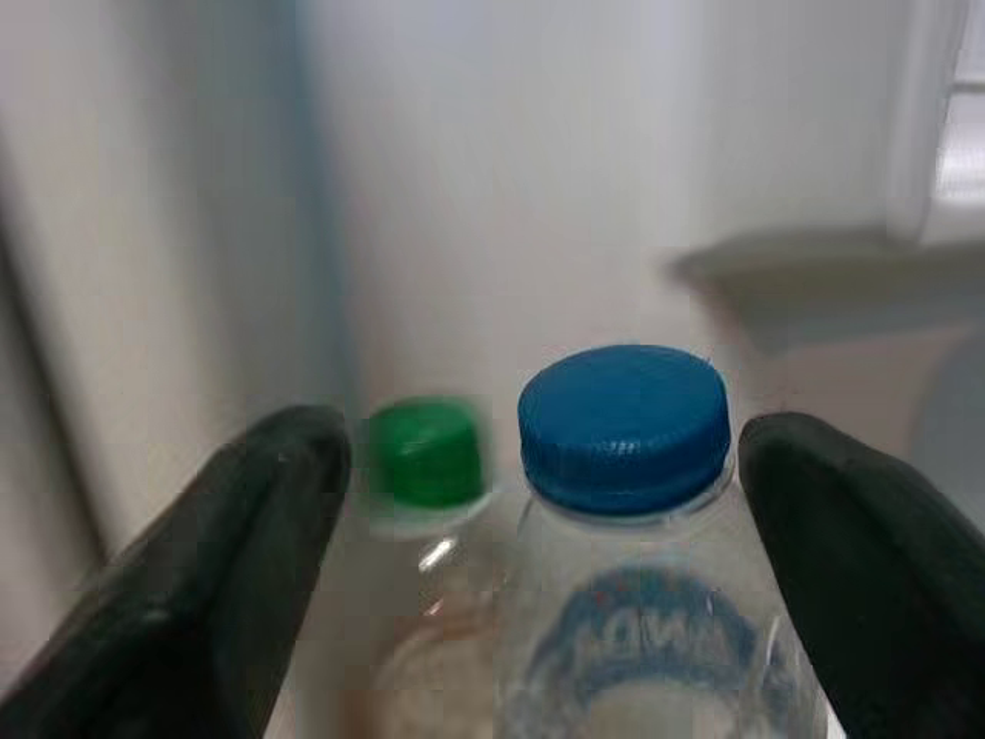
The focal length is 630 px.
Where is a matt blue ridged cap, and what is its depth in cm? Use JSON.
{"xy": [624, 424], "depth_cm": 7.2}
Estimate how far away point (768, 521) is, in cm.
8.4
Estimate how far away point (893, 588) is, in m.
0.06
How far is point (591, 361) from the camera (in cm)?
8.5
